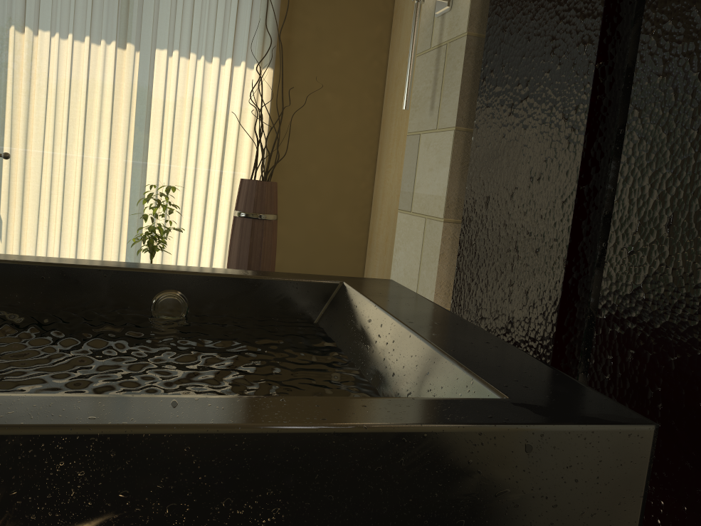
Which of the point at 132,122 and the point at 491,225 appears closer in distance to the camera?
the point at 491,225

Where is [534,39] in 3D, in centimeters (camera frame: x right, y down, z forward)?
(50, -60, 169)

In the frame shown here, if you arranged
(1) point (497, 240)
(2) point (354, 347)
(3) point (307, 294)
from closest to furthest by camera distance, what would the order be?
(2) point (354, 347) < (3) point (307, 294) < (1) point (497, 240)

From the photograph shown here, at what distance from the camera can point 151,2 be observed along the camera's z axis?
346 cm

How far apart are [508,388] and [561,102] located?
0.92 meters

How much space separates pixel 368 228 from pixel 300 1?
1418mm

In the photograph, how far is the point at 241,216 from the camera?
3.04m

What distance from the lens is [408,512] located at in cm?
74

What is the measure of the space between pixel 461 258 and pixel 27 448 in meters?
1.57

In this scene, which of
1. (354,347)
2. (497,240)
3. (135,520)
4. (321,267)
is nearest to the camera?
(135,520)

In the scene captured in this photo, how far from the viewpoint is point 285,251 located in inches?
154

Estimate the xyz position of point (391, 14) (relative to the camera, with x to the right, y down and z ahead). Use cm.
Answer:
(25, -152, 385)

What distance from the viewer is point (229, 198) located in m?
3.74

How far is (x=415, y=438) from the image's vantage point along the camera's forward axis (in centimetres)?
73

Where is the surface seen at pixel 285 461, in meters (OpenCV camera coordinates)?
(-0.07, 0.22, 0.69)

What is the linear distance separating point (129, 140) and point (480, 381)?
3.08 metres

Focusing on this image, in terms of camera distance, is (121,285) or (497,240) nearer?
(121,285)

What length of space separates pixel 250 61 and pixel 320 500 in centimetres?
330

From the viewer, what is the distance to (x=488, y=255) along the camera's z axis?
185 centimetres

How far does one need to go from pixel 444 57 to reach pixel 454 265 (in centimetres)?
74

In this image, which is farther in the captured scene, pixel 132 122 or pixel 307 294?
pixel 132 122

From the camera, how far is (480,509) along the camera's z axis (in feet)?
2.51

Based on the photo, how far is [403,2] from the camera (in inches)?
145
